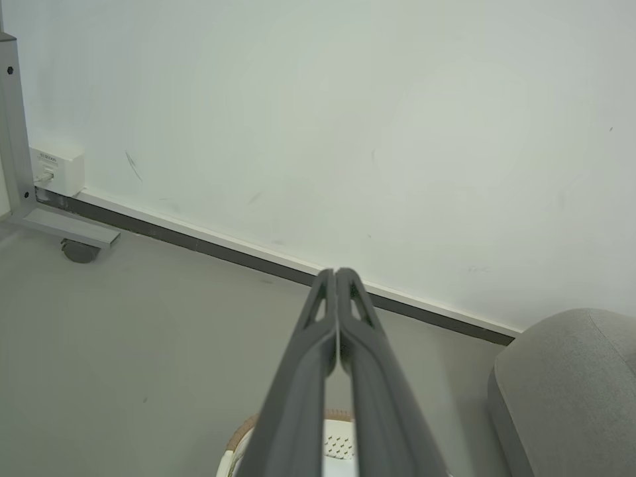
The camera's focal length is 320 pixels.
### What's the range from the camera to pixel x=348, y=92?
59.2 cm

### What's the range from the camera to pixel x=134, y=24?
55.9 cm

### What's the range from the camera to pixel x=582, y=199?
66.3 cm

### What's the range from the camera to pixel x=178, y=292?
68.8 cm

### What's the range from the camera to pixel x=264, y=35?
55.5 cm

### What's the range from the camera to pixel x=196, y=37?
56.3 cm

